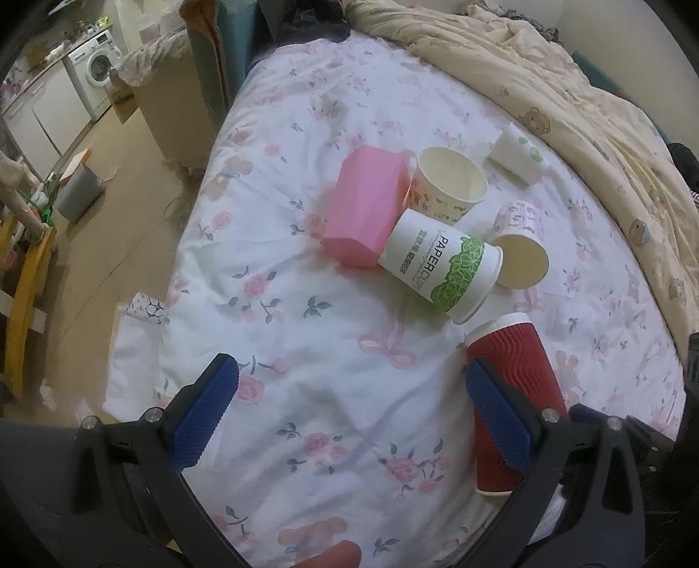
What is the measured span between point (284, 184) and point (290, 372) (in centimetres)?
18.1

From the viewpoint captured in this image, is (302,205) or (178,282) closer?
(178,282)

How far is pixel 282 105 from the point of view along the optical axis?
0.314 meters

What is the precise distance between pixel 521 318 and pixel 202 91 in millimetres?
585

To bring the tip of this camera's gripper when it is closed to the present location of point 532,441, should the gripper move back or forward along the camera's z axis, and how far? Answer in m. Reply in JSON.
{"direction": "back", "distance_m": 0.076}

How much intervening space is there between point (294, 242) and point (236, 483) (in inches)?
8.10

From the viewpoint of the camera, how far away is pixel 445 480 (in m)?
0.157

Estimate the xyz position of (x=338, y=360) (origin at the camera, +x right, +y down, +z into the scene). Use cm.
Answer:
(-1.0, 6.1, 19.6)

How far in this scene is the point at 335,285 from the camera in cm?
22.4

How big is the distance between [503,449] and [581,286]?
1.030 ft

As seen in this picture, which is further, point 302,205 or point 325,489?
point 302,205

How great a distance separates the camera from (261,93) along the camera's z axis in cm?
31.7

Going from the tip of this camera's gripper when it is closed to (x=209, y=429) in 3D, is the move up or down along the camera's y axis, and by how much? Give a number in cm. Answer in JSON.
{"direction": "down", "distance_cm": 2.0}

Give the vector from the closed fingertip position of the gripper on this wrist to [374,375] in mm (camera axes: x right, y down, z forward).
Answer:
(18, 37, 64)

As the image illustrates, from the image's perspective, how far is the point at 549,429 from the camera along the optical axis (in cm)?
5.4

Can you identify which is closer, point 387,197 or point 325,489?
point 325,489

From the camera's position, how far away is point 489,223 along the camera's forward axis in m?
0.276

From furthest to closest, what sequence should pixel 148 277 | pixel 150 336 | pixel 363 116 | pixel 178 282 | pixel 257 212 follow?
pixel 148 277, pixel 150 336, pixel 363 116, pixel 257 212, pixel 178 282

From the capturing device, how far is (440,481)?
15.7cm

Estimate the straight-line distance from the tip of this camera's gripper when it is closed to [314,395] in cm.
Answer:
7.7

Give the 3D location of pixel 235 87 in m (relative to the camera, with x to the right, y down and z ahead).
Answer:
(-0.202, -0.335, 0.348)

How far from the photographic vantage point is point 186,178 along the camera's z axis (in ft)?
2.770

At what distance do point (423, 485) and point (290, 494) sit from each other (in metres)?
0.100

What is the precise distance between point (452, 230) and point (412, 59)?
0.569 m

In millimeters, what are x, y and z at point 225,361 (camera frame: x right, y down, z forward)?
(-52, 34, 100)

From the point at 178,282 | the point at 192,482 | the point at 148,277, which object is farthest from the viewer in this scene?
the point at 148,277

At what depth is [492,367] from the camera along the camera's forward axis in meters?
0.094
